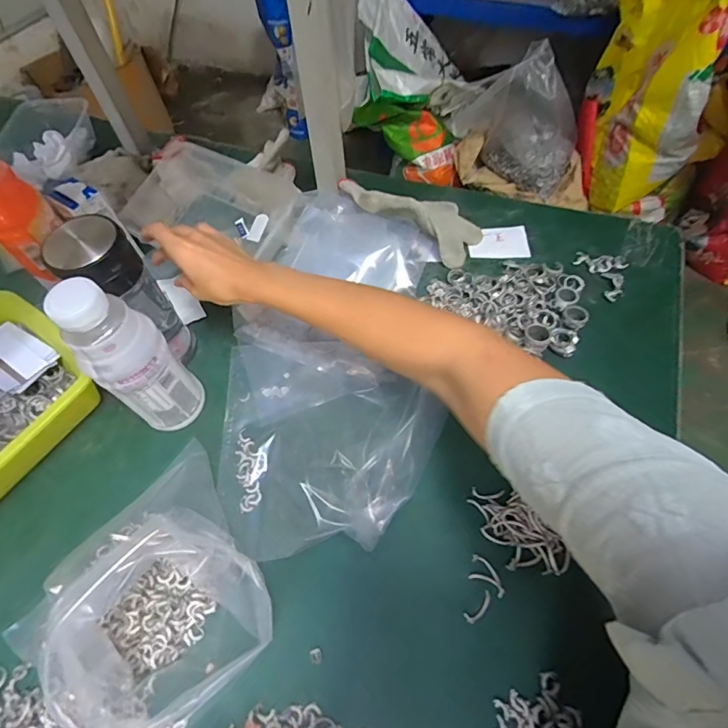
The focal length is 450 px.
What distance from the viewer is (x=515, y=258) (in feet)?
1.876

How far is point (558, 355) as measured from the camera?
49.1cm

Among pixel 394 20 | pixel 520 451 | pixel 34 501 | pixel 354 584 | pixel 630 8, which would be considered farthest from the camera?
pixel 394 20

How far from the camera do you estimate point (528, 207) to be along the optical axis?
0.600 metres

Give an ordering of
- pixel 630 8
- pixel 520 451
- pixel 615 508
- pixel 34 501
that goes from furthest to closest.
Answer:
pixel 630 8, pixel 34 501, pixel 520 451, pixel 615 508

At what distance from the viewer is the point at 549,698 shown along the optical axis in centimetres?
35.6

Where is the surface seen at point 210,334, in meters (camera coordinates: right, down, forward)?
(-0.187, -0.037, 0.548)

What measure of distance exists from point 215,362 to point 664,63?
4.458 feet

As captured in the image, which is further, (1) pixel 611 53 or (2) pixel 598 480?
(1) pixel 611 53

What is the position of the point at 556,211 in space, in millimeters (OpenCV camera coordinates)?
(259, -206, 608)

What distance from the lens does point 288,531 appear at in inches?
16.45

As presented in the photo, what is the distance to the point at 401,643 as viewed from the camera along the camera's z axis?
0.381m

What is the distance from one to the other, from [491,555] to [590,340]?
25.3 cm

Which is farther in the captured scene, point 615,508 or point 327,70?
point 327,70

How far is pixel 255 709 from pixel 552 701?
22.8 centimetres

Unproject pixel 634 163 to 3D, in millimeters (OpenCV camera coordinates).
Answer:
(728, -542, 1218)

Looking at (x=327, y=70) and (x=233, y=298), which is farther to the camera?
(x=327, y=70)

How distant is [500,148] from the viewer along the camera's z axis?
1.390 m

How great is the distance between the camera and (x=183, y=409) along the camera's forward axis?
46.0cm

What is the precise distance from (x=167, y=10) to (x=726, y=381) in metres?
2.762

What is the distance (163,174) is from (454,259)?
415mm

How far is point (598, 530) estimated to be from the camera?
0.228 metres

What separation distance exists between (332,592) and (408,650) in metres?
0.075
